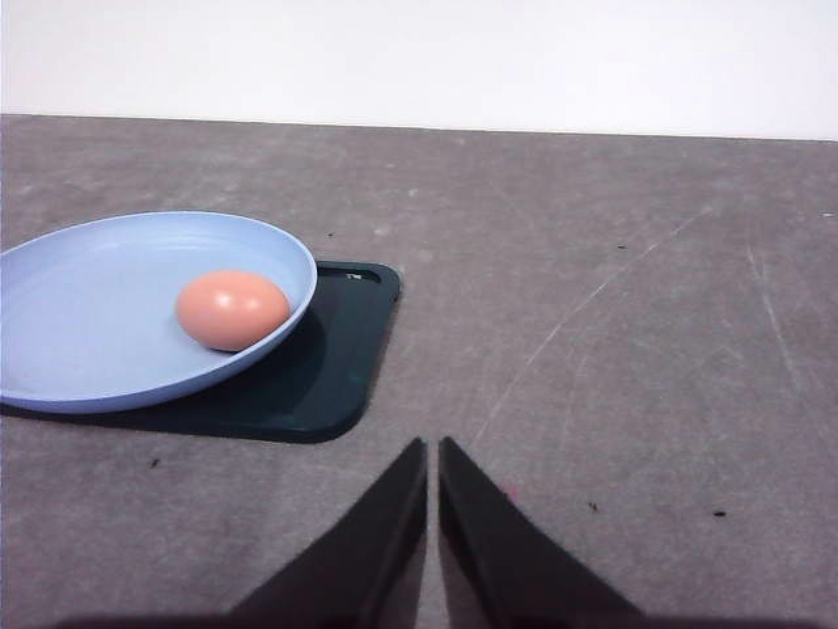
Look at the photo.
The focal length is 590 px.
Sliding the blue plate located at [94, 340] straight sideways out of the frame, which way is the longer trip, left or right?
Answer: right
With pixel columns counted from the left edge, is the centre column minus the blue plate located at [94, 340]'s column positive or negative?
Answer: positive
